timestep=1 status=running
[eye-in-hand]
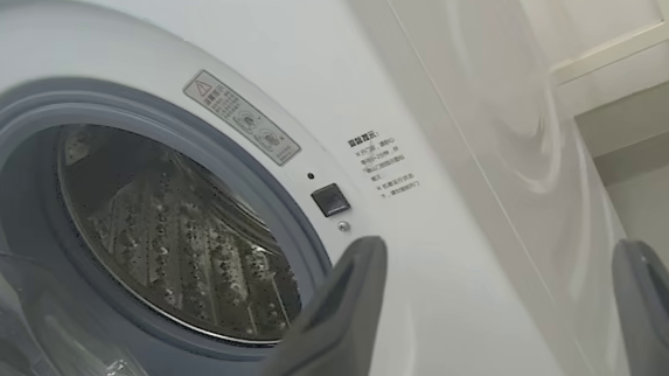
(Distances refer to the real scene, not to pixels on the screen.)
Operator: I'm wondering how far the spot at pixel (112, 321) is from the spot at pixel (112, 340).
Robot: 0.042 m
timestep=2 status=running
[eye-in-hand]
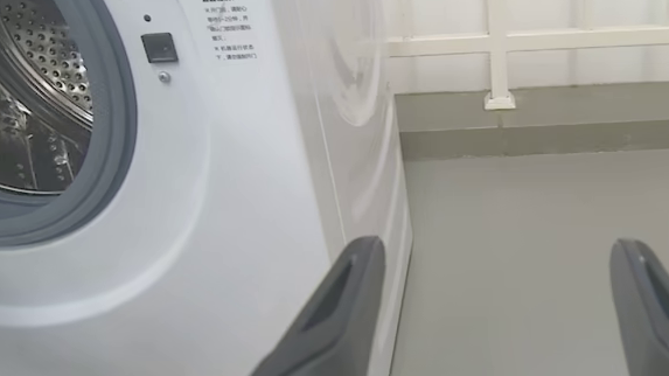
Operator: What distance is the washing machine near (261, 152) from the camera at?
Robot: 0.451 m
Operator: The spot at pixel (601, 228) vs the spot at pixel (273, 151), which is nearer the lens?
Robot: the spot at pixel (273, 151)
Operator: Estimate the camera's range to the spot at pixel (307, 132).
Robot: 0.453 m
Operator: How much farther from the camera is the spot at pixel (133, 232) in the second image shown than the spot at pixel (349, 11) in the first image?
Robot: 0.221 m
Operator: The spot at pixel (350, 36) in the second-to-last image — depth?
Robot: 0.318 m
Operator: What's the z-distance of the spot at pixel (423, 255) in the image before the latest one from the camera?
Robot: 0.379 m
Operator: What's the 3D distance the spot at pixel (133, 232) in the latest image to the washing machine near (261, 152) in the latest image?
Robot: 0.153 m
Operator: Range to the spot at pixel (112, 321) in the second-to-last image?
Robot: 0.622 m
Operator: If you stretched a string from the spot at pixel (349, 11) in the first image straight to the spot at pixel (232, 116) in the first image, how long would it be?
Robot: 0.122 m
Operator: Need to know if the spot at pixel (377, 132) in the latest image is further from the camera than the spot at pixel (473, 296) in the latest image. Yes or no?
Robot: no
